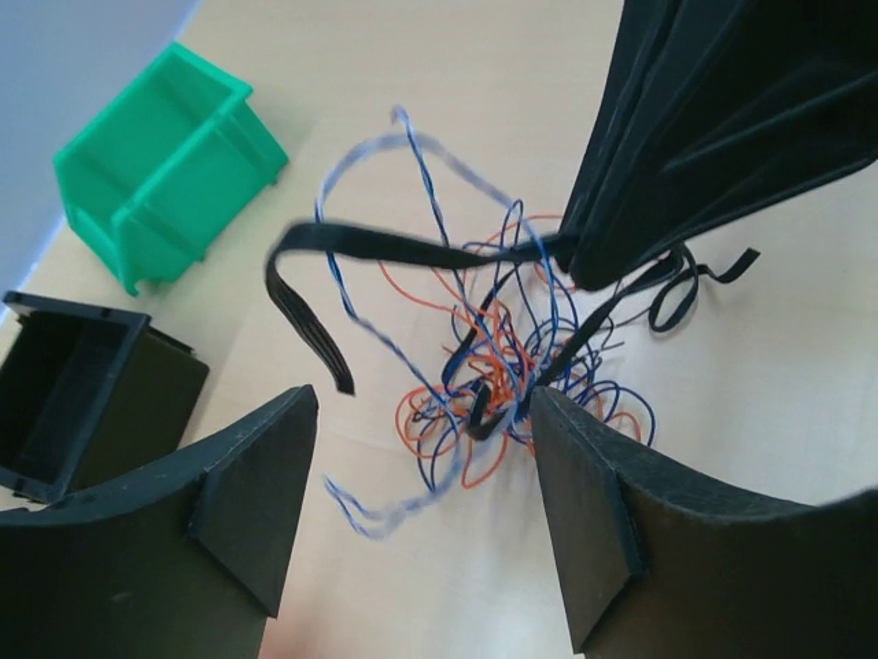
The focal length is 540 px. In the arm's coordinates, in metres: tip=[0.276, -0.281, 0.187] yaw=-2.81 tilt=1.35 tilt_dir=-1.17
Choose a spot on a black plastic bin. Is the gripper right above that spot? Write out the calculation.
Black plastic bin: at (77, 364)
Where the gripper would land: (527, 495)
Gap right in the image ~ -0.358 m
Gap up in the image ~ 0.119 m
Image right, in the arm's axes = (cos(yaw), sin(yaw)) = (cos(-2.81), sin(-2.81)) = (-0.946, -0.326)
Image up, in the arm's axes = (-sin(yaw), cos(yaw)) = (0.326, -0.946)
Move = gap right * image right + gap up * image up = -0.358 * (-0.946, -0.326) + 0.119 * (0.326, -0.946) = (0.377, 0.004) m
Goal = tip + move = (0.276, -0.281) + (0.377, 0.004) = (0.653, -0.277) m
Length of the move = sqrt(0.377**2 + 0.004**2) = 0.377 m
Lined up (within 0.02 m)? 0.377 >= 0.02, so no
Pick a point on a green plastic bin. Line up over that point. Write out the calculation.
Green plastic bin: at (174, 157)
Where the gripper would land: (527, 495)
Gap right in the image ~ -0.224 m
Gap up in the image ~ 0.235 m
Image right, in the arm's axes = (cos(yaw), sin(yaw)) = (cos(-2.81), sin(-2.81)) = (-0.946, -0.326)
Image up, in the arm's axes = (-sin(yaw), cos(yaw)) = (0.326, -0.946)
Move = gap right * image right + gap up * image up = -0.224 * (-0.946, -0.326) + 0.235 * (0.326, -0.946) = (0.289, -0.149) m
Goal = tip + move = (0.276, -0.281) + (0.289, -0.149) = (0.565, -0.430) m
Length of the move = sqrt(0.289**2 + (-0.149)**2) = 0.325 m
Lined up before moving (within 0.02 m)? 0.325 >= 0.02, so no
